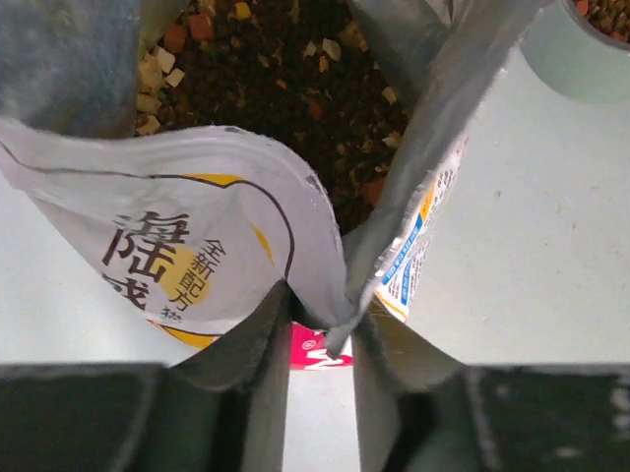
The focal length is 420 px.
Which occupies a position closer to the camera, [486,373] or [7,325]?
[486,373]

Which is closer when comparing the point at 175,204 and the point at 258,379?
the point at 258,379

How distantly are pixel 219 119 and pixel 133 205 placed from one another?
158 millimetres

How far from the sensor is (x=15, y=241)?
0.396 meters

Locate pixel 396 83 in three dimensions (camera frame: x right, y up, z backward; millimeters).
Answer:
(48, 91, -249)

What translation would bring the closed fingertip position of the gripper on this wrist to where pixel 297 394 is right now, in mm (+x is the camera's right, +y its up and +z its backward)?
(-17, -115, -206)

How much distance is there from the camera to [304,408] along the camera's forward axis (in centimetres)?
35.3

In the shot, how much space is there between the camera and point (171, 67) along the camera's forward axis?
25.9 cm

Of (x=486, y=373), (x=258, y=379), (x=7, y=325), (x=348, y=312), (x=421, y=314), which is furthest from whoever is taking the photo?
(x=7, y=325)

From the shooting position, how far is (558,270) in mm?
346

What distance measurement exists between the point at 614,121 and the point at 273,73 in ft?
0.984

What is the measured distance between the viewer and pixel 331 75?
262 mm

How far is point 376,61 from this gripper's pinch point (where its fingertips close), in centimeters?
16.8

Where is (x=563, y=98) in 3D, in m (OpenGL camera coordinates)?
(0.219, 0.121, -0.363)

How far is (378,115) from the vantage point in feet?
0.863

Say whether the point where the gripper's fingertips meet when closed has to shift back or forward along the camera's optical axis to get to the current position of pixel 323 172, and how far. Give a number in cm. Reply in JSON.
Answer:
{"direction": "forward", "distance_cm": 13.5}

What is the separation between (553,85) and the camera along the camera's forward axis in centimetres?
36.2

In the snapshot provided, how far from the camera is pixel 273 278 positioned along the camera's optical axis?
0.459 ft

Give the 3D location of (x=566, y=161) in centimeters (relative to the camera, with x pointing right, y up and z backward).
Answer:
(21.7, 6.4, -35.6)

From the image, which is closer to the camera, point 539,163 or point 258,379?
point 258,379

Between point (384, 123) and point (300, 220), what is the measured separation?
0.167 meters

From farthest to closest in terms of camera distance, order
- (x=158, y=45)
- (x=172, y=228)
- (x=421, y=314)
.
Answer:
(x=421, y=314) → (x=158, y=45) → (x=172, y=228)

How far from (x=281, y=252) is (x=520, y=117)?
0.323m

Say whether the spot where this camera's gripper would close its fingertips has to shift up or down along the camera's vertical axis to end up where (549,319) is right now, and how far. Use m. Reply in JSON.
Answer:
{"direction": "down", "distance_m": 0.051}

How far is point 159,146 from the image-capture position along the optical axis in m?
0.112

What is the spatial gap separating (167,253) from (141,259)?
12 millimetres

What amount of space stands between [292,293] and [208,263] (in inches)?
1.45
